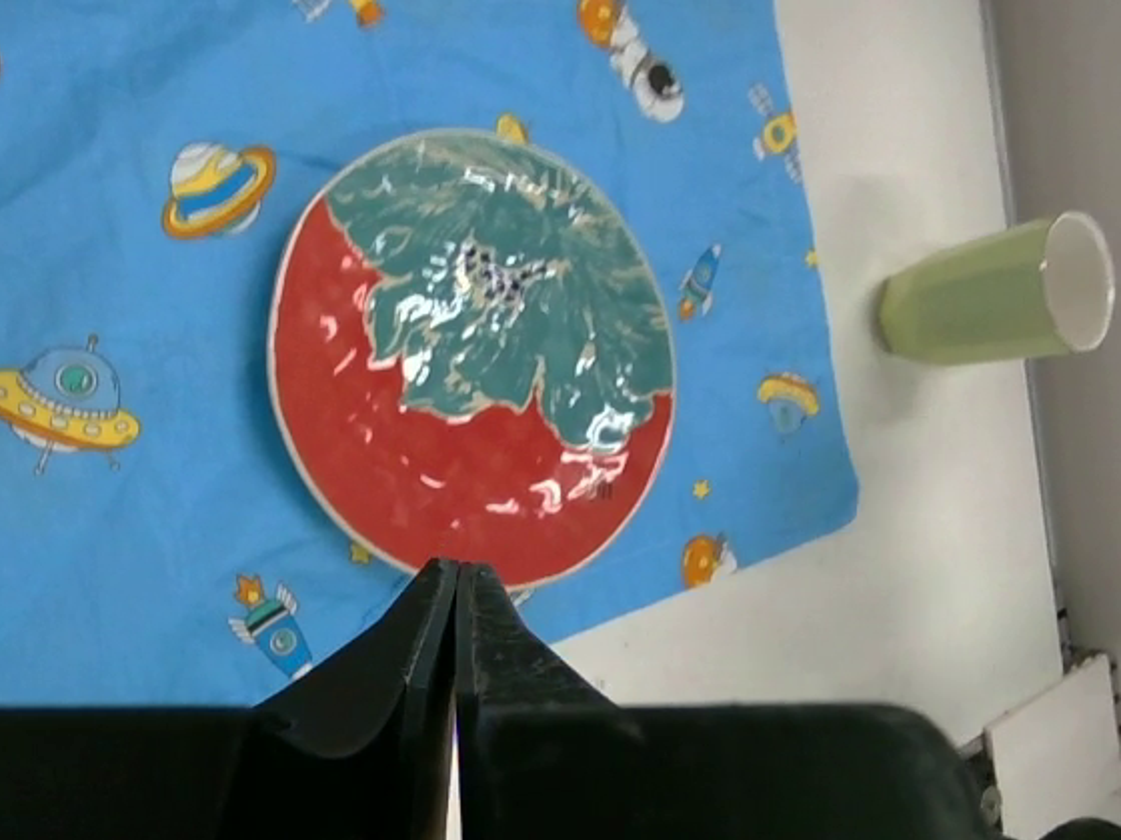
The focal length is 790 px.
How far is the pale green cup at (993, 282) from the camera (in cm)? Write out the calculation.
Physical size ≈ 7.5 cm
Edges: (982, 239), (1013, 357)
Size in the image = √((1013 − 982)² + (357 − 239)²) = 122 px
Distance = focal length × physical size / size in the image = 790 × 7.5 / 122 = 48.6 cm
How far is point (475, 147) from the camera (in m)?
0.368
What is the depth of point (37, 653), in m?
0.294
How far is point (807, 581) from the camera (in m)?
0.505
